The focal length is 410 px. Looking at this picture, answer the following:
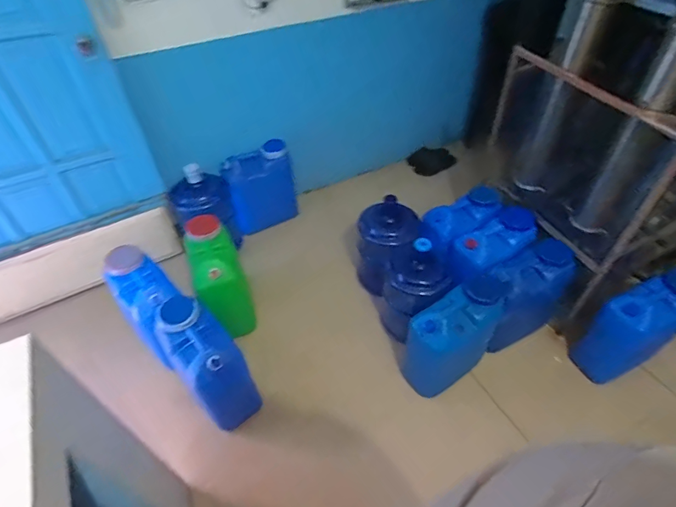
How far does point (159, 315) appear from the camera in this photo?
4.270ft

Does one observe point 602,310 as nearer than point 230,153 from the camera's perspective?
Yes

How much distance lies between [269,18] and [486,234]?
1316 mm

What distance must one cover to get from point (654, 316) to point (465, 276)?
0.599 m

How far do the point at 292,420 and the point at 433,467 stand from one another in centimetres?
53.9

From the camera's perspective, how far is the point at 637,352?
4.602 feet

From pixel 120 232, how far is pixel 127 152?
1.214 ft

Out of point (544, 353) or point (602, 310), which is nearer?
point (602, 310)

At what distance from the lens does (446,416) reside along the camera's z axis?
57.18 inches

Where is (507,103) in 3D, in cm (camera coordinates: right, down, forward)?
(69.1, -60.8, 164.0)

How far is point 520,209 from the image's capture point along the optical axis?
4.993 feet

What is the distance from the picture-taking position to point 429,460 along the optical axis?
56.46 inches

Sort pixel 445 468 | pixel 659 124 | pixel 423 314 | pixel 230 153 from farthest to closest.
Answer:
pixel 230 153, pixel 445 468, pixel 423 314, pixel 659 124

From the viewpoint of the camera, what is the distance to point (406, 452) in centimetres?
146.8

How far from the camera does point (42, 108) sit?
1401mm

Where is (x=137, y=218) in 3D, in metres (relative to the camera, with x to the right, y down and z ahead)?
(-0.847, -0.150, 1.789)

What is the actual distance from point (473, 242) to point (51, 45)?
1.503 meters

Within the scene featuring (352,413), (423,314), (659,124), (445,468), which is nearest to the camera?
(659,124)

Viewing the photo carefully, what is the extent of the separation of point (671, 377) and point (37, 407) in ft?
6.146

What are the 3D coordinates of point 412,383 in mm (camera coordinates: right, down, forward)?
(281, 483, 1515)

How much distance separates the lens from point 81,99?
1438 millimetres

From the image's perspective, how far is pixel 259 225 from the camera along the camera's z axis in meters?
2.134

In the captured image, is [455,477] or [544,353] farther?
[544,353]
